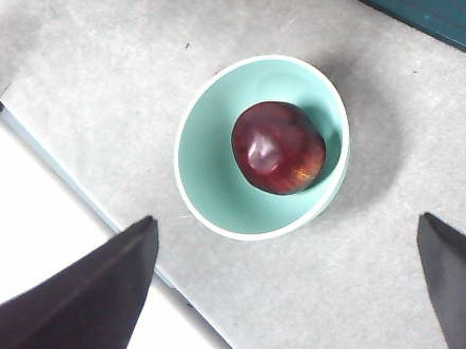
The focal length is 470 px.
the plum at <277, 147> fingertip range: 16.2 cm
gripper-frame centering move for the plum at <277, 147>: 0.7 cm to the left / 4.8 cm down
